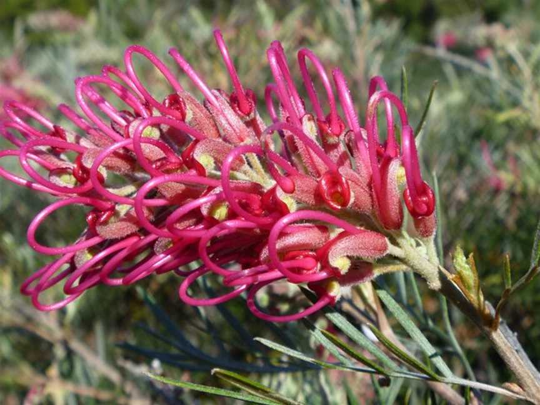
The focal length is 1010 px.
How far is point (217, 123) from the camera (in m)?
0.181
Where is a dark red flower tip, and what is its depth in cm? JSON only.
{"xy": [334, 190], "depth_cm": 17.2}
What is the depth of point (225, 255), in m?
0.182
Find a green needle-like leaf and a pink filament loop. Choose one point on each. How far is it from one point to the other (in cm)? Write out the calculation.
Green needle-like leaf: pixel (354, 333), depth ≈ 17.0 cm
Pink filament loop: pixel (374, 135), depth ≈ 17.1 cm
Difference in the image plane ≈ 3.4 cm
Depth difference = 17.1 − 17.0 = 0.1 cm
Distance = √(difference in the image plane² + depth difference²) = √(3.4² + 0.1²) = 3.4 cm
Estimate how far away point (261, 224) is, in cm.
17.0
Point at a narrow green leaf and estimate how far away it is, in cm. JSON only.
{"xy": [392, 374], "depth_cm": 16.3}
